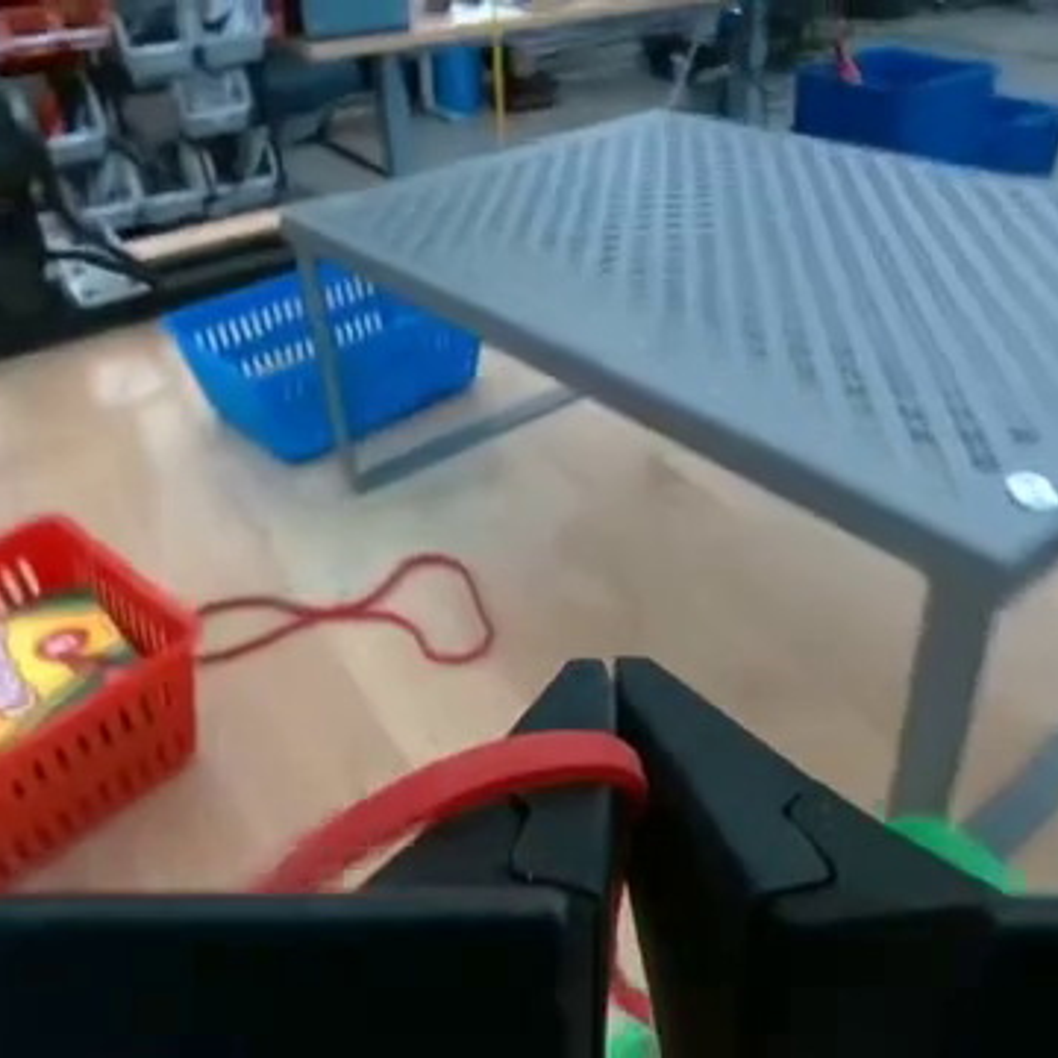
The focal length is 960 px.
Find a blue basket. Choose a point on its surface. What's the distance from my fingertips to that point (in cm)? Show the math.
Where the fingertips would meet: pixel (605, 694), depth ≈ 10.9 cm
Blue basket: pixel (915, 107), depth ≈ 286.8 cm
Forward = object depth − fingertip depth = 286.8 − 10.9 = 275.9 cm
Right of the fingertips ≈ 120.9 cm
Down from the fingertips ≈ -130.9 cm
Straight-line distance = √(forward² + right² + down²) = √(275.9² + 120.9² + (-130.9)²) = 328.4 cm
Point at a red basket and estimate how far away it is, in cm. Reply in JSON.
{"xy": [42, 792], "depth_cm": 28.8}
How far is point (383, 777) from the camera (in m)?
0.323
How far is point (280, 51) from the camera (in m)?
2.051
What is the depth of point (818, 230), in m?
0.331
